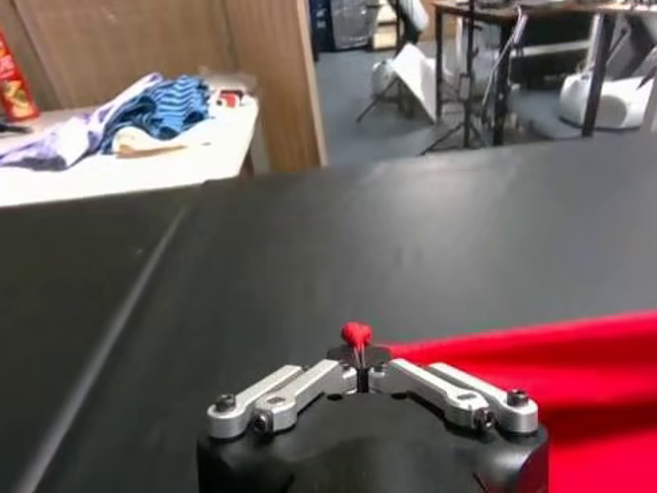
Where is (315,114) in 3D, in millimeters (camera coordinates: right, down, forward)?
(-29, -290, 970)

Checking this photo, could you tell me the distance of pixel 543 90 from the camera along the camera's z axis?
3.428 m

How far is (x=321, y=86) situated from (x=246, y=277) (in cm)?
435.2

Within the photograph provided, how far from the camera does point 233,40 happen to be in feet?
3.993

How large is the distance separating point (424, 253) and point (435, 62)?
10.341 ft

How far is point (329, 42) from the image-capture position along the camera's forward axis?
597.6 cm

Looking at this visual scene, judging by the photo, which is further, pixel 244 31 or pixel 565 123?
pixel 565 123

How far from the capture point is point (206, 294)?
0.390 metres

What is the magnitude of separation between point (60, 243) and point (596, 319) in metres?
0.535

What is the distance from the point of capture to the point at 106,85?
1.238 meters

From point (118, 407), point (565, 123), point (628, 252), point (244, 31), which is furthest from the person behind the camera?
point (565, 123)

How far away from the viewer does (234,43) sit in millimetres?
1212

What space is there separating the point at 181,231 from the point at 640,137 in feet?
1.915

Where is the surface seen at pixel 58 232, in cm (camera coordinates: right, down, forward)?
(-32.0, -1.6, 52.7)

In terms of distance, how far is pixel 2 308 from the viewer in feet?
1.331

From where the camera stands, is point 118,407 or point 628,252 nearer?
point 118,407

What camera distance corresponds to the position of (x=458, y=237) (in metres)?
0.416

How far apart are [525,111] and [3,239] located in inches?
128.17

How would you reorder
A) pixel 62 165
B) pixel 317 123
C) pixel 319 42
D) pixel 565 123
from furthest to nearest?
pixel 319 42 > pixel 565 123 > pixel 317 123 > pixel 62 165

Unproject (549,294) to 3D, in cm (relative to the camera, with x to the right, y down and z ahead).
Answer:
(17.3, 3.7, 33.9)

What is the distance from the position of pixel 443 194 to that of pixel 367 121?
3.002m

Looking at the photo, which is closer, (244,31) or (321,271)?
(321,271)

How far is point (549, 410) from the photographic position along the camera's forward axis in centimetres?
25.0
